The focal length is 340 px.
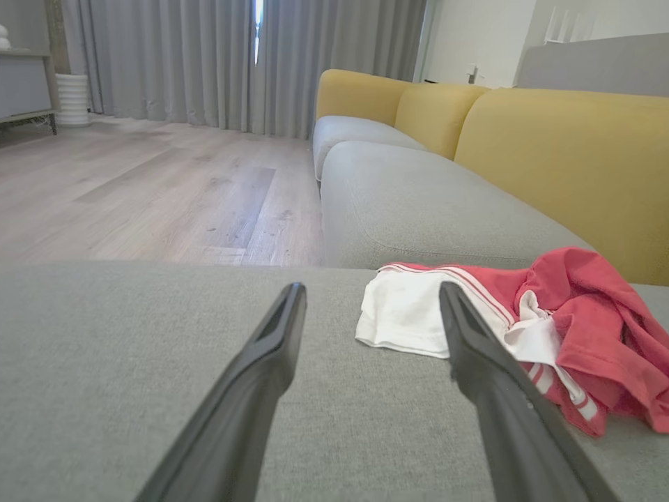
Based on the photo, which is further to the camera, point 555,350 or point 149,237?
point 149,237

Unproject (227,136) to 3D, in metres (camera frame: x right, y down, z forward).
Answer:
(-0.922, -0.995, 3.105)

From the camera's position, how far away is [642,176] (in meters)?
0.659

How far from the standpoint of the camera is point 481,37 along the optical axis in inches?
79.90

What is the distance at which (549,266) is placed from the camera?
320 millimetres

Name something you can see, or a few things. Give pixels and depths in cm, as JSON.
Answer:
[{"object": "garment", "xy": [551, 335], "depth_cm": 24.2}]

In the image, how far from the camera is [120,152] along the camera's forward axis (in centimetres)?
219.8

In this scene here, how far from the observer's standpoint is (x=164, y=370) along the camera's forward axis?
0.790 feet

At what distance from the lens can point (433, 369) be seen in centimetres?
25.7

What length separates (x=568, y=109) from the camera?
923 mm

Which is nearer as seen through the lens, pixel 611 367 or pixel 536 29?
pixel 611 367

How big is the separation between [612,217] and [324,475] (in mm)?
864

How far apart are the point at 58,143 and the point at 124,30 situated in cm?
148.6

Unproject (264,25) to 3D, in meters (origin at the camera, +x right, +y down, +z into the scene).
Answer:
(-0.612, -1.991, 3.122)

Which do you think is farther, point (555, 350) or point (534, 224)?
point (534, 224)

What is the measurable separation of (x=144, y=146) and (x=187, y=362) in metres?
2.575

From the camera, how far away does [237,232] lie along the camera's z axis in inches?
53.68

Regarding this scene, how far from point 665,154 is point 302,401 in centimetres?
85.3
